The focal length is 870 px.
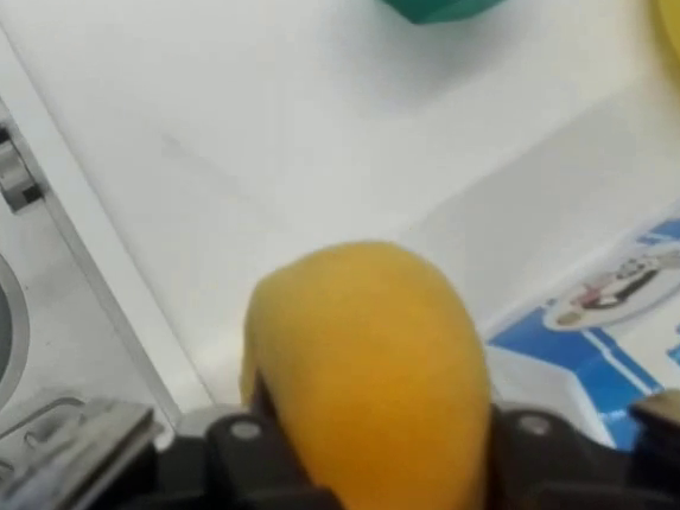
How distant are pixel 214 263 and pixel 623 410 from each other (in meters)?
0.100

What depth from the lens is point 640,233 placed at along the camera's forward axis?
0.254 meters

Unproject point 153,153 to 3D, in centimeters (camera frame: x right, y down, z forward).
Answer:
(-4.6, -2.5, 21.4)

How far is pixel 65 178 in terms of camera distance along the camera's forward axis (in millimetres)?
206

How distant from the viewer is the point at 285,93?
22.4 centimetres

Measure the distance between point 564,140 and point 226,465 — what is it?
0.161m

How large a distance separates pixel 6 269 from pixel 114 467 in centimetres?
48.7

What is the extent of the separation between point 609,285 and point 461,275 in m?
0.036

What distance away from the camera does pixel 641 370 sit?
0.204 metres

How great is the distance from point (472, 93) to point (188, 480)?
0.154m

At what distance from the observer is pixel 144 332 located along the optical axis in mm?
213

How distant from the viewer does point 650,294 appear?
0.703 feet

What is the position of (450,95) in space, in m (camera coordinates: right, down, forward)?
(0.028, -0.041, 0.237)

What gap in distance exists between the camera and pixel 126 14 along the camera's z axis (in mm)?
211

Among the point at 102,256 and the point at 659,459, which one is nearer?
the point at 659,459

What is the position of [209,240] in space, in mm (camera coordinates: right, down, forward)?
(-33, -4, 219)

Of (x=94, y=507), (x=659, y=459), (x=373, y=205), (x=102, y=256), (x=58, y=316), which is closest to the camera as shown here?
(x=94, y=507)

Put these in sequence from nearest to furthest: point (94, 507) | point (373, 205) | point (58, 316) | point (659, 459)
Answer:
point (94, 507) → point (659, 459) → point (373, 205) → point (58, 316)

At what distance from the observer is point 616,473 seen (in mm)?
126

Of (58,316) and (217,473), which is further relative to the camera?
(58,316)

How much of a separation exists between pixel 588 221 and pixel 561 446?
0.128 metres

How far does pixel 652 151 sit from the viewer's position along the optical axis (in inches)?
10.03
